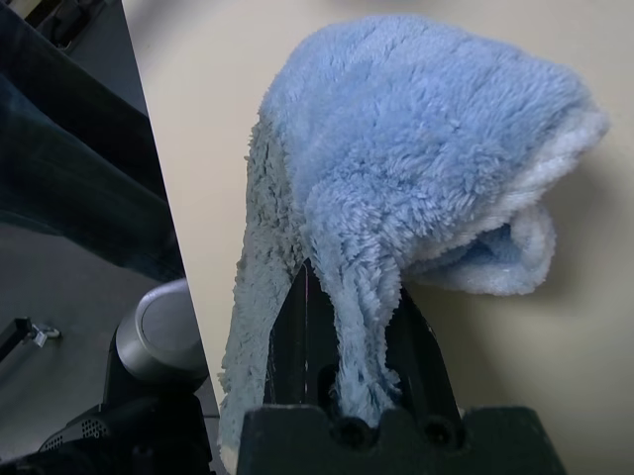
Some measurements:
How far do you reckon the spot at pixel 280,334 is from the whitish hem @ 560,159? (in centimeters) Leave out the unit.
6.9
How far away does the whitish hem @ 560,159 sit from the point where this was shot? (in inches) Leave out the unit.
3.1
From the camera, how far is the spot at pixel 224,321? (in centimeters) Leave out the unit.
16.1
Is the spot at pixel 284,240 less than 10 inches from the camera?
yes
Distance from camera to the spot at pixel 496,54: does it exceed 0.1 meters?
no
